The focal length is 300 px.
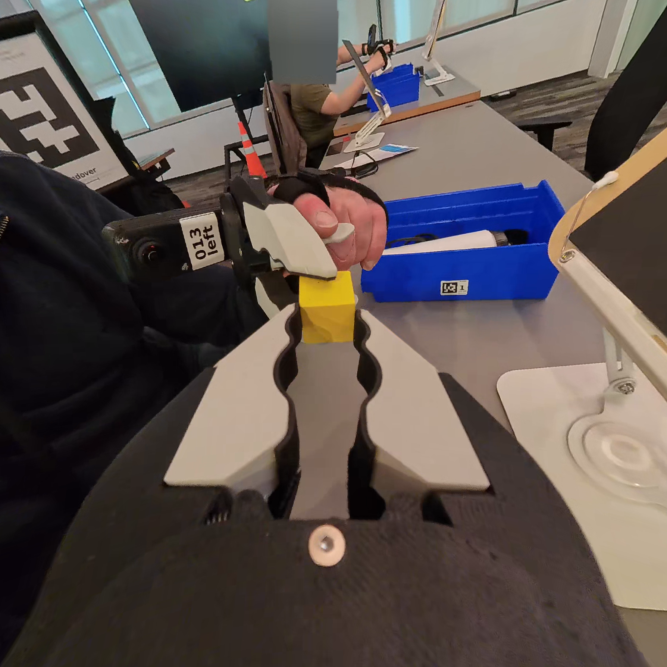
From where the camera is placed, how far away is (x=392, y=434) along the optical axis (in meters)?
0.073

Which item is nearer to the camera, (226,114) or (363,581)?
(363,581)

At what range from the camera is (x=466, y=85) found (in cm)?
167.7

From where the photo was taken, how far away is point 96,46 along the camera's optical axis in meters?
4.121

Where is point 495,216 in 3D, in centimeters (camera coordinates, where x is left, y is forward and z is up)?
(-30.5, 58.0, 21.9)

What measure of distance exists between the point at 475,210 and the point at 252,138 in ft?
12.097

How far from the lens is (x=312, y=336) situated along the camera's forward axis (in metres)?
0.144

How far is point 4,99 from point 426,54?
2120mm

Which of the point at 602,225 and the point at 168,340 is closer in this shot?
the point at 602,225

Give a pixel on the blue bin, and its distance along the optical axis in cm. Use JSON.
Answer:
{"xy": [467, 268], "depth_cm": 45.5}

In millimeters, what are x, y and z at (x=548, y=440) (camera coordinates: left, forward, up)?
(-226, 319, -113)

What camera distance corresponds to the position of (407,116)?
1614mm

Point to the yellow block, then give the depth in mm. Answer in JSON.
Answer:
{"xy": [327, 315], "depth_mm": 134}

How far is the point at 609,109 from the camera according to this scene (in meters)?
1.039

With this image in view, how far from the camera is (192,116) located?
4216 millimetres

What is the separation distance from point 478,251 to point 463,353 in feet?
0.472

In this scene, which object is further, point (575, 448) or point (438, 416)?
point (575, 448)

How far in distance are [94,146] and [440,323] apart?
0.870 m

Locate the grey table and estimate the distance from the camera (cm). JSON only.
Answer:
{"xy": [491, 330], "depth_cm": 45.1}

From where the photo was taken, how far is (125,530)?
53mm
